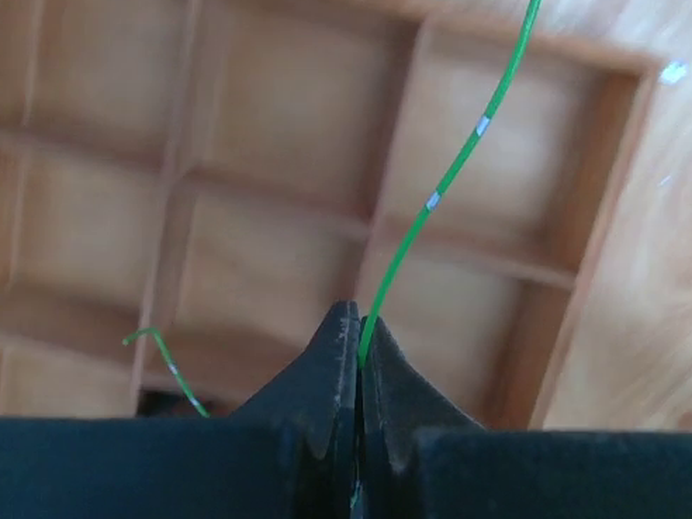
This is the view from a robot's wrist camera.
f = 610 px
1. Distance of the spot at pixel [117, 381] from camera < 40 centimeters? (Y/N)
Y.
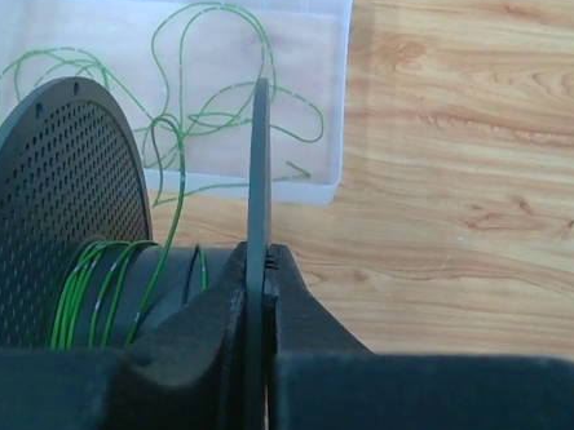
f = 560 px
2. Distance of the spot at pixel [402, 10] from camera < 20 centimeters? (Y/N)
N.
